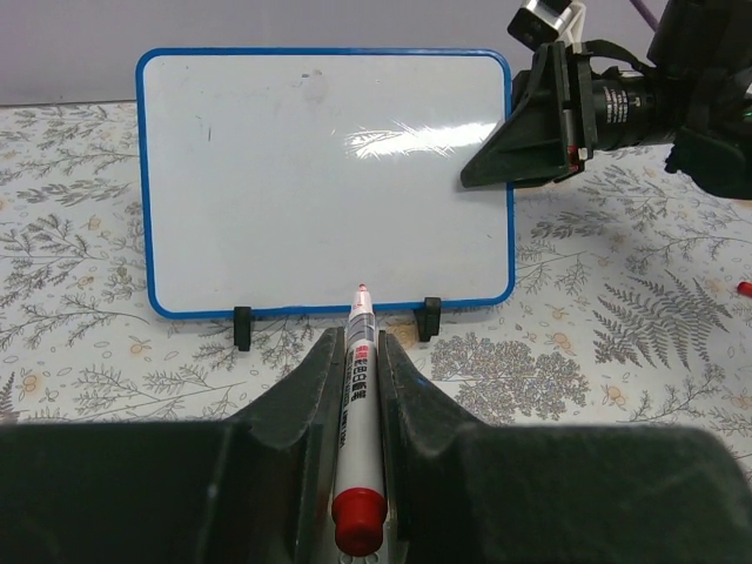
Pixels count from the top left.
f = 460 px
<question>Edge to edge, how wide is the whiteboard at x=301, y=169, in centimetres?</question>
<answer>25.1 centimetres</answer>
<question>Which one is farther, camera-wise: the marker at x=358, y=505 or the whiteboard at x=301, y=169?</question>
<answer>the whiteboard</answer>
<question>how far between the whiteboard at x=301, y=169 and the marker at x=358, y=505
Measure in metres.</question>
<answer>0.317 metres</answer>
